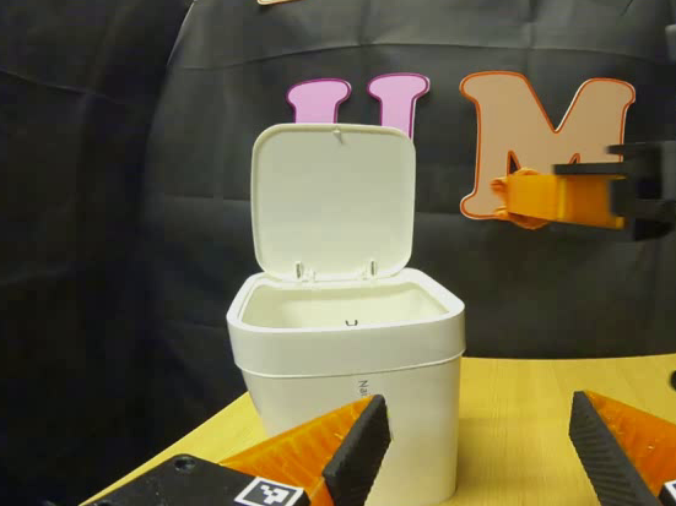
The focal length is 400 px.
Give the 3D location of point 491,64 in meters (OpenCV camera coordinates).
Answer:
(0.253, -0.389, 0.580)

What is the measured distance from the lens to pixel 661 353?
1.864 feet

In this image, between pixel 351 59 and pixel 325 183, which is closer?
pixel 325 183

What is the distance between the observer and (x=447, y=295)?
1.147 feet

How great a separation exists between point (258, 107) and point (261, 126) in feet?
0.174

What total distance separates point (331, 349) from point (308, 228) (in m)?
0.195

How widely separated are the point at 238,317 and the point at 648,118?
717 millimetres

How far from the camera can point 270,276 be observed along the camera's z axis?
1.458ft

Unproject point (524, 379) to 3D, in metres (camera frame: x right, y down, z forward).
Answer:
(0.311, 0.267, 0.602)

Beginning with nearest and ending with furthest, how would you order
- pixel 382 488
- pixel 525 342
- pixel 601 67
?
1. pixel 382 488
2. pixel 601 67
3. pixel 525 342

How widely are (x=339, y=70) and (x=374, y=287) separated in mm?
520

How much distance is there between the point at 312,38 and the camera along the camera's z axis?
28.11 inches

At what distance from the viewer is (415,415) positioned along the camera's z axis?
30.0cm

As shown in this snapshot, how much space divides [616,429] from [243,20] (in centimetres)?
104.1

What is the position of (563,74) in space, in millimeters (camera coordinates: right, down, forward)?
(375, -363, 527)

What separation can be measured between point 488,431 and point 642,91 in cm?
70.9

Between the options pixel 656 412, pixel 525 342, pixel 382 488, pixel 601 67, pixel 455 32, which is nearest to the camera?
pixel 382 488

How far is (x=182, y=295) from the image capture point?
0.961m

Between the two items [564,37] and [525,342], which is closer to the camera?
[564,37]

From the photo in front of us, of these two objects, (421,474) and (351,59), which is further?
(351,59)

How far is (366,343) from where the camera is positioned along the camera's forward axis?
278 millimetres

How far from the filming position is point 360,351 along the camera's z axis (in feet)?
0.913

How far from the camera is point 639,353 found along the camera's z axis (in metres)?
0.591
